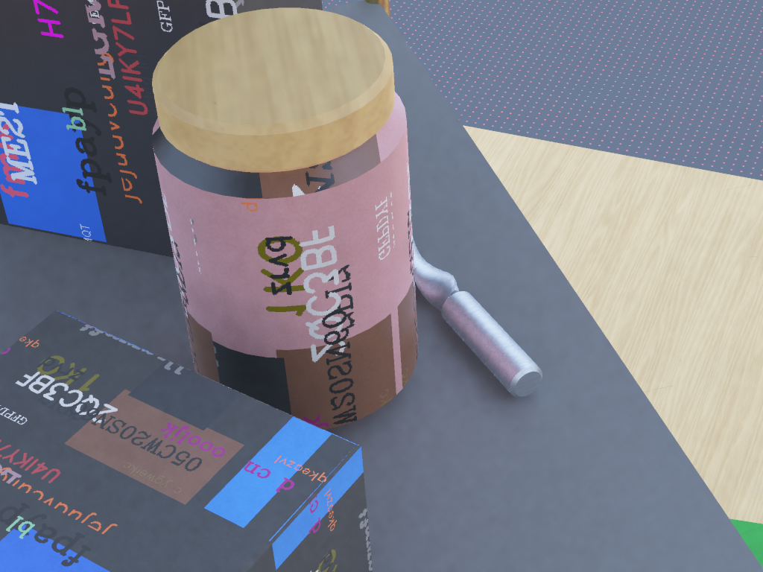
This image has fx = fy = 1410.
Give the depth of the jar at <290, 210> relative to the camera.

About 38 centimeters from the camera.

Need to know how much deeper the spot at <403, 461> is than the spot at <264, 538>.

Something like 10 centimeters.

Of the spot at <641, 535> and the spot at <147, 132>, which lies nearer to the camera?

The closer one is the spot at <641, 535>.

Could you figure out which of the spot at <759, 351> and the spot at <231, 152> is farther away?

The spot at <759, 351> is further.

Is the spot at <209, 117> less than 88 centimeters out from the lens?

Yes.

